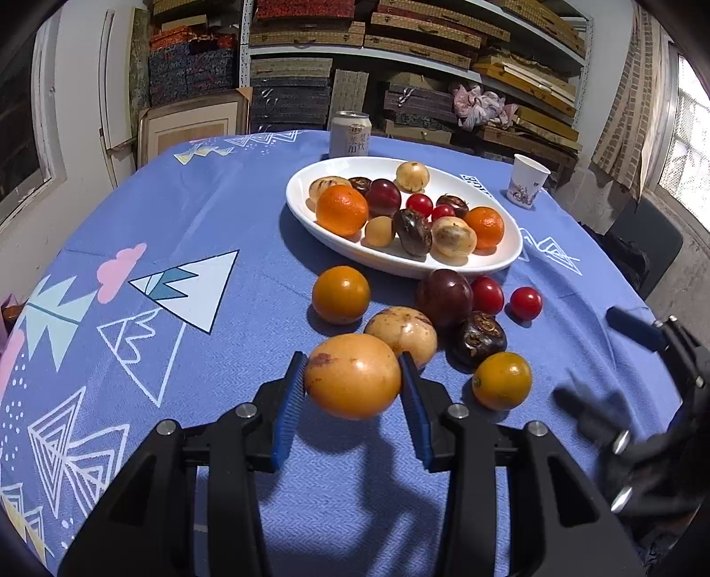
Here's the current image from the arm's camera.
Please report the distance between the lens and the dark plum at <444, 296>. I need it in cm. I'd say 16.2 centimetres.
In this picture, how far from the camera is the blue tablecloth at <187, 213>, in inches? 10.8 inches or so.
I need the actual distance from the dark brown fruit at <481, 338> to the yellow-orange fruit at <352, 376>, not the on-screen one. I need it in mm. The distance is about 107 millimetres.
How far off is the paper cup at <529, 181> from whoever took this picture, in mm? Looks like 379 millimetres.
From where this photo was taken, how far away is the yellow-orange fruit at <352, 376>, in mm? Somewhere near 100 millimetres.
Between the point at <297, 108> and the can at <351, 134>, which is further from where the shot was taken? Probably the point at <297, 108>.
